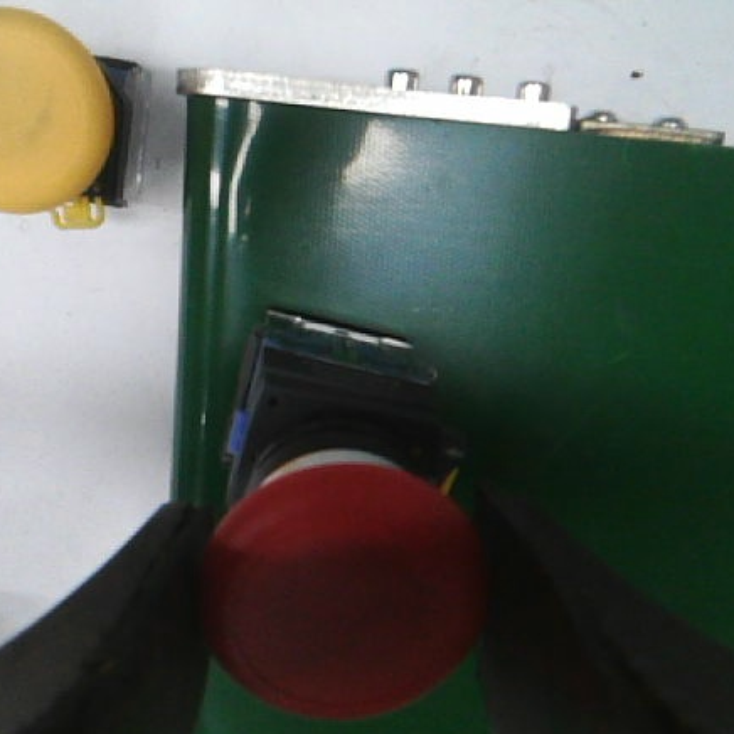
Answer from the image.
### From the camera's view, to reach the red button at pixel (x=344, y=571), which way must the yellow button at pixel (x=10, y=108) travel horizontally?
Right

### Which way, closer to the camera or farther from it, must the yellow button at pixel (x=10, y=108) be carried to arrive at the red button at pixel (x=344, y=571)?
Closer

### For moving the yellow button at pixel (x=10, y=108) to the red button at pixel (x=344, y=571), state the direction in the image: up or down.
Down

